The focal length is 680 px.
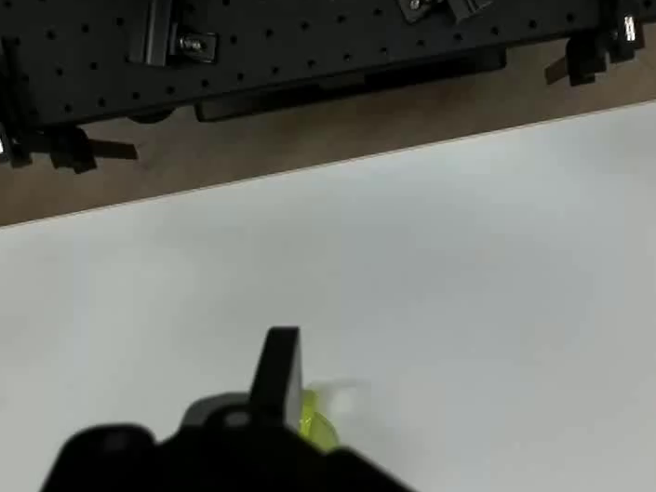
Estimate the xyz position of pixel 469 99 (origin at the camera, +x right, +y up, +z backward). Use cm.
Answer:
(28.0, 28.9, -134.7)

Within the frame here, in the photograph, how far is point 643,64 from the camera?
1.308m

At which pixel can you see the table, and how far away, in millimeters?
(504, 232), 633 millimeters

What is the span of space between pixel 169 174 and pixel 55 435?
2.629ft

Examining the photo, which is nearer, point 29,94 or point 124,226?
point 29,94

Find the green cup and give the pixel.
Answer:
[318, 429]

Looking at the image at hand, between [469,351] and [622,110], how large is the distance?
26.2 cm

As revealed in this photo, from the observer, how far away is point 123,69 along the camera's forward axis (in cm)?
58.7

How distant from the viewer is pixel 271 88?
1.923 feet

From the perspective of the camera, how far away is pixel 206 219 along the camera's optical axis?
658mm

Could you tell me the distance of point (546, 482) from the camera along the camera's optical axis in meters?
0.662

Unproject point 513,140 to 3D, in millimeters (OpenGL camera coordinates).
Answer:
(170, 96, -623)

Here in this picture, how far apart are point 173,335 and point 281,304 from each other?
11.2 cm

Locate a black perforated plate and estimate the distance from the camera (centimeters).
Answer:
[318,19], 56.7 centimeters

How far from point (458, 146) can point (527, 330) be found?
18.7 centimetres

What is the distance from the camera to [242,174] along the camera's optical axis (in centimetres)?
141.2

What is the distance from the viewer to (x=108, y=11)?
1.908ft

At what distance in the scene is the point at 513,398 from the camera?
0.654 m

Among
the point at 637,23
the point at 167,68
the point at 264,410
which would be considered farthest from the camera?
the point at 167,68

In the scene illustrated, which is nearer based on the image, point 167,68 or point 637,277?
point 167,68
